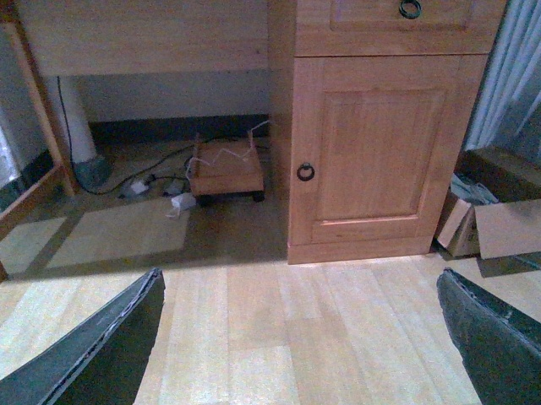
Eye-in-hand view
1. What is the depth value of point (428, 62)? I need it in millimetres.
About 691 mm.
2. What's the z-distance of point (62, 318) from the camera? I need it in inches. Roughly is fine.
31 in from the camera.
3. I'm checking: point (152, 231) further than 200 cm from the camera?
no
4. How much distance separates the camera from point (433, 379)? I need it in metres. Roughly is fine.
The depth is 0.65 m.
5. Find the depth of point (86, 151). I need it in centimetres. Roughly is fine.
Approximately 137 cm.
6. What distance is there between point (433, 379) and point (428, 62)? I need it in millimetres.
They're about 640 mm apart.
